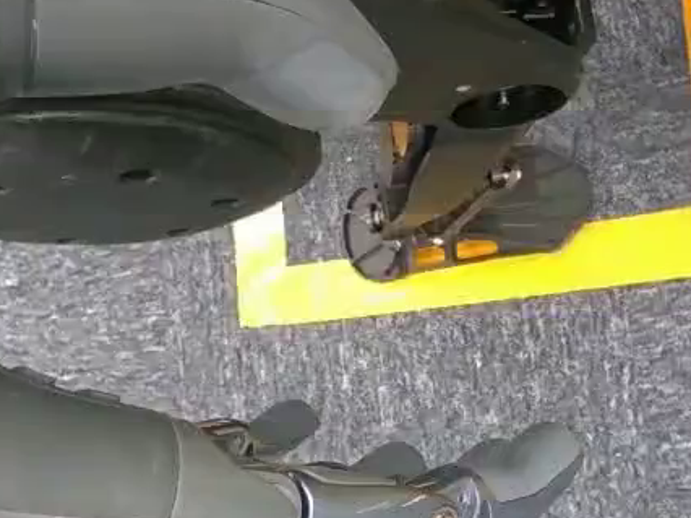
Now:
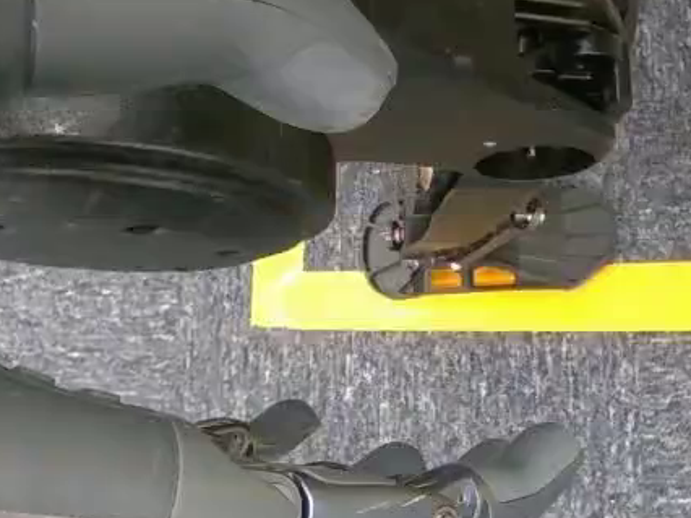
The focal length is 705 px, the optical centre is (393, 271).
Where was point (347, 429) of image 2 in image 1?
[348, 417]
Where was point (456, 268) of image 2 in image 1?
[439, 243]
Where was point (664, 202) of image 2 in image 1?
[634, 155]
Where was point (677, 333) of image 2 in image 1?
[662, 282]
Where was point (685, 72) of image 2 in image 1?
[640, 27]
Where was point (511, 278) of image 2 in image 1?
[494, 248]
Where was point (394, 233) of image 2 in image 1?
[374, 214]
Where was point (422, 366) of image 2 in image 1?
[415, 345]
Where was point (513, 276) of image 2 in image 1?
[495, 246]
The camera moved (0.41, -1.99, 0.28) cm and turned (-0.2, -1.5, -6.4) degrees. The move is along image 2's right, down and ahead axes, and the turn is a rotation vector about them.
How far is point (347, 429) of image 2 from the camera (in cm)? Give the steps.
Match in image 1: (348, 417)
Lens distortion: small
Without the rotation = (348, 417) rotated by (0.2, 1.5, 6.4) degrees = (351, 409)
Shift in y = 409 − 429 = -20 px
Pixels from centre = 409 − 271 = 138 px
Depth = (focal length × move down − pixels from centre × move ahead) / shift = (705 × (-1.99) − 138 × 0.28) / (-20) = (-1402.95 − 38.64) / (-20) = -1441.59 / (-20) = 72.1 cm
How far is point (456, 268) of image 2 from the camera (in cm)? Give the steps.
Match in image 1: (439, 243)
Lens distortion: small
Without the rotation = (439, 243) rotated by (0.2, 1.5, 6.4) degrees = (461, 247)
Shift in y = 247 − 268 = -21 px
Pixels from centre = 247 − 271 = -24 px
Depth = (focal length × move down − pixels from centre × move ahead) / shift = (705 × (-1.99) − (-24) × 0.28) / (-21) = (-1402.95 − (-6.72)) / (-21) = -1396.23 / (-21) = 66.5 cm
